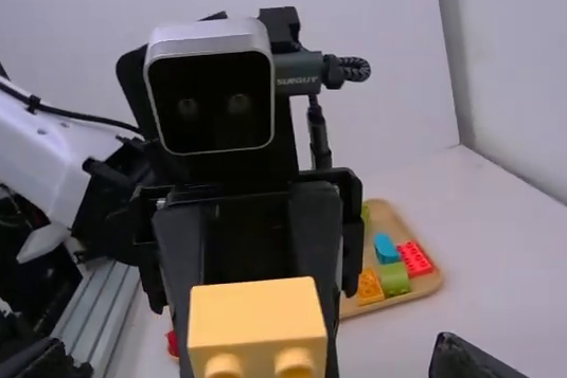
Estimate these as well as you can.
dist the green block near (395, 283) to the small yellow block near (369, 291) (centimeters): 3
